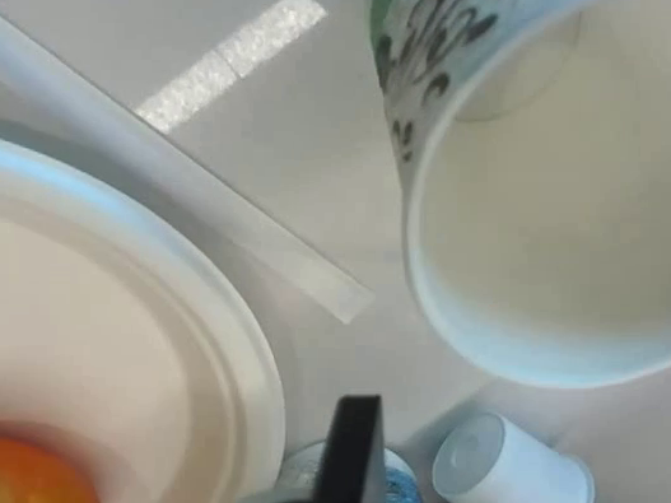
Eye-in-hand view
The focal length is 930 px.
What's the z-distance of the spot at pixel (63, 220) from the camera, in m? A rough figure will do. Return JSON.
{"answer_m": 0.28}
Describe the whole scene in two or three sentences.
A pale grey surface holds a large, light-coloured cup with a dark leafy pattern at the upper right and part of a round white plate or bowl at the left, with something orange in it. A pale, flat strip runs diagonally between them, with a bright patch of light near the top. At the bottom are a small white cup-shaped item lying on its side, a dark vertical object and part of a blue and white item behind it.
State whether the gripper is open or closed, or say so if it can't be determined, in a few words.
Can't tell from this view.
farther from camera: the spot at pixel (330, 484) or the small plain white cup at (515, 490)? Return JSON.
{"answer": "small plain white cup at (515, 490)"}
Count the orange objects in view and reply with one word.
One
